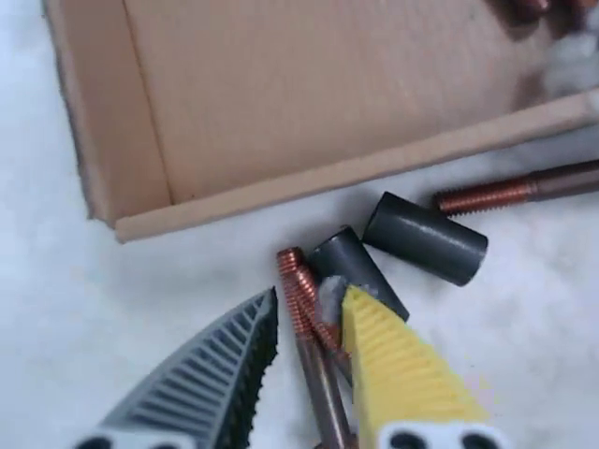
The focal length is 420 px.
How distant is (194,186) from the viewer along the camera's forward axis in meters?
0.16

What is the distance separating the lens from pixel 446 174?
16.5 centimetres

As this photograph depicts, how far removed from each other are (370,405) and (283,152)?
0.10 meters

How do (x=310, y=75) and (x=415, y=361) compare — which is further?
(x=310, y=75)

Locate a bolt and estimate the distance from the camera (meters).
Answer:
(298, 276), 0.154 meters

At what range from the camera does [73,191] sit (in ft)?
0.54

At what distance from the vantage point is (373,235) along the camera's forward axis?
15.0 cm

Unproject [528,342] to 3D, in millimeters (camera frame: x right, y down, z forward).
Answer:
(88, 45, 163)

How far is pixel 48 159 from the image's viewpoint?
165mm

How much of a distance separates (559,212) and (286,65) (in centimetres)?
11.9

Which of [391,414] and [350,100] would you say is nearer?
[391,414]

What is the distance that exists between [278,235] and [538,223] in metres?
0.10

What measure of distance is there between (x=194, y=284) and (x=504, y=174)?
127 millimetres

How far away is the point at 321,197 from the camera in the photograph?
16.5 centimetres

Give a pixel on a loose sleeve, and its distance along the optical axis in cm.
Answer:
(426, 238), 14.6 cm

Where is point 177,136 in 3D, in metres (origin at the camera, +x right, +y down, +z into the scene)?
(-0.046, -0.034, 0.161)

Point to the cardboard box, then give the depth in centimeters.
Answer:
[280, 192], 12.2 centimeters

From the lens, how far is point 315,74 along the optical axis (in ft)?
0.53

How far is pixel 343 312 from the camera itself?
4.96 inches
